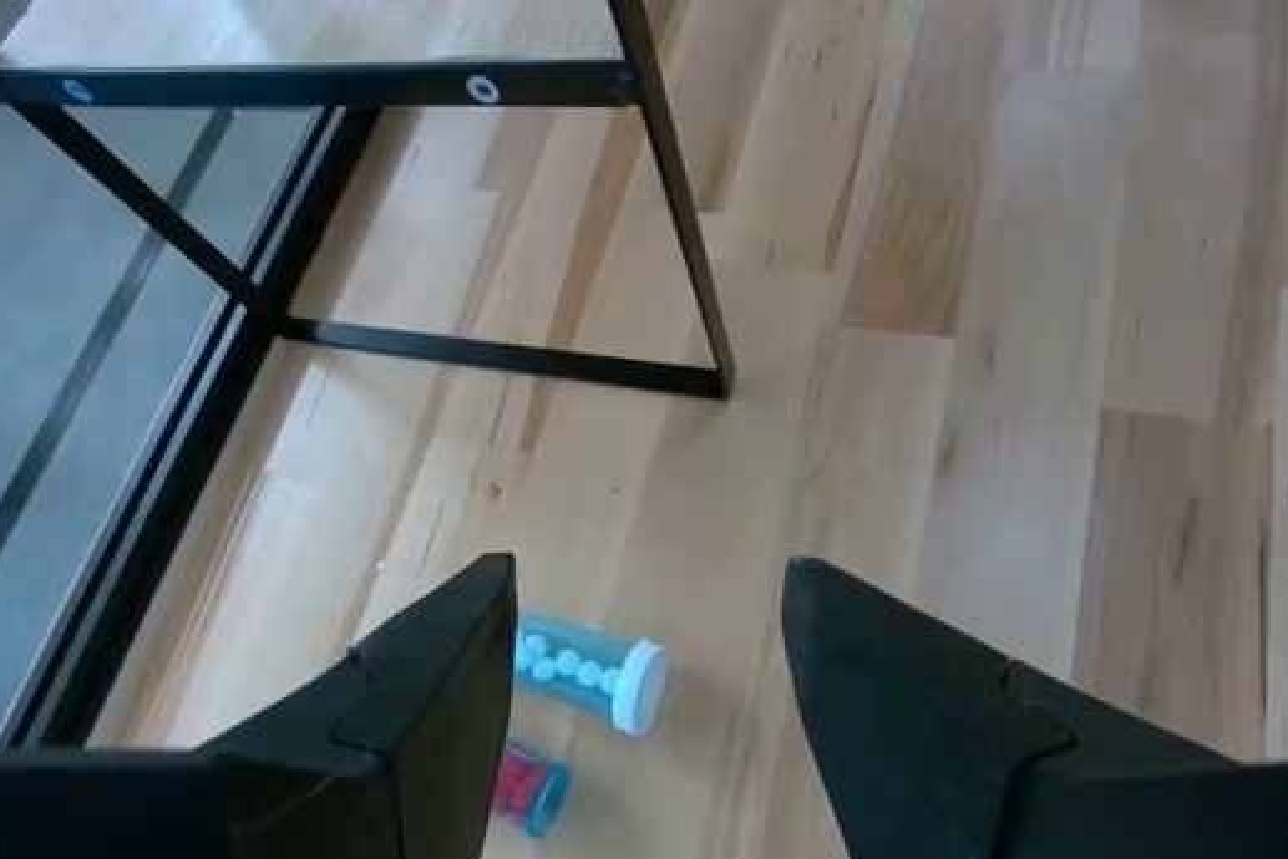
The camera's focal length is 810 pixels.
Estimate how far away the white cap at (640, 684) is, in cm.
22.0
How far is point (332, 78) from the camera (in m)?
0.184
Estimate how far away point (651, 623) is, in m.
0.253
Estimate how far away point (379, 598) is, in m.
0.283
